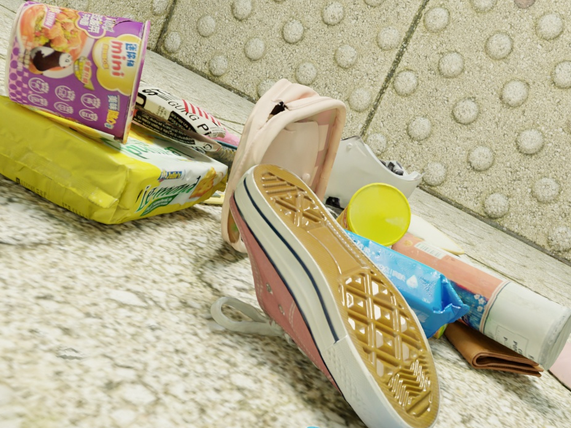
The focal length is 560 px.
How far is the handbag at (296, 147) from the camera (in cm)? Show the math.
Edges: (294, 83), (245, 252)
True size ≈ 19.6 cm
Apparent size = sqrt((294 - 245)^2 + (252 - 83)^2) = 176 px
Distance = focal length * true size / apparent size = 560 * 19.6 / 176 = 62.4 cm
